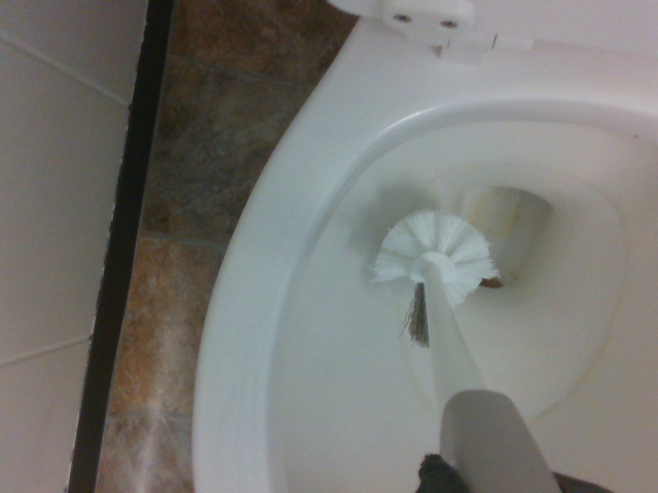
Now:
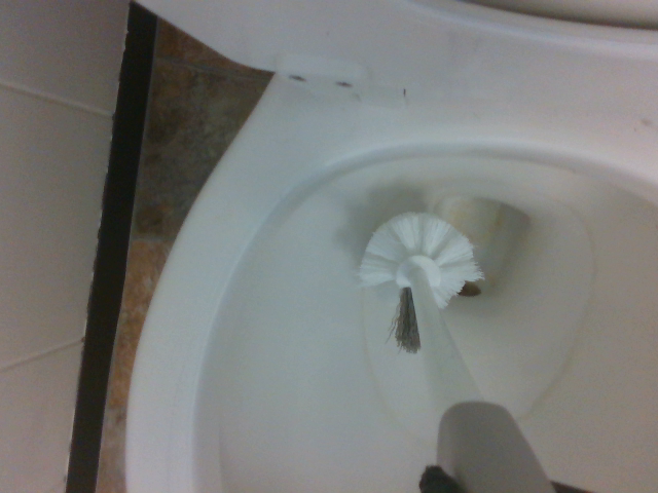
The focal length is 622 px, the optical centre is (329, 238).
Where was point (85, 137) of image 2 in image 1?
[100, 127]
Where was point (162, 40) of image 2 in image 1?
[175, 37]
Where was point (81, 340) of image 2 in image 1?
[89, 338]
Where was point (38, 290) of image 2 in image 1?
[52, 280]
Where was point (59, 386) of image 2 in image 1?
[65, 386]
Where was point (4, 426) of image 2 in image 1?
[14, 423]
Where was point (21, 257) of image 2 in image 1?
[38, 243]
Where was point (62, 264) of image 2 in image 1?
[74, 256]
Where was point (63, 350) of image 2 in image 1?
[71, 348]
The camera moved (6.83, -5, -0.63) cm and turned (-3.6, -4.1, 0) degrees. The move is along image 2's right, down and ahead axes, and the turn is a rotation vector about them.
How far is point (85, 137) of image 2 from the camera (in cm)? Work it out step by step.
Same point in image 1: (100, 127)
Lens distortion: small
With the camera's turn undone = (100, 127) rotated by (3.6, 4.1, 0) degrees = (147, 89)
Parallax in x = 147 - 85 = 62 px
Pixels from centre = 147 - 329 = -182 px
Depth = (focal length × move right - pixels from centre × move ahead) / parallax = (622 × 6.83 - (-182) × (-0.63)) / 62 = (4248.26 - 114.66) / 62 = 4133.6 / 62 = 66.7 cm
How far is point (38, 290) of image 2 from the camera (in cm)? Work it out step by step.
Same point in image 1: (52, 280)
Lens distortion: small
With the camera's turn undone = (52, 280) rotated by (3.6, 4.1, 0) degrees = (104, 240)
Parallax in x = 104 - 38 = 66 px
Pixels from centre = 104 - 329 = -225 px
Depth = (focal length × move right - pixels from centre × move ahead) / parallax = (622 × 6.83 - (-225) × (-0.63)) / 66 = (4248.26 - 141.75) / 66 = 4106.51 / 66 = 62.2 cm
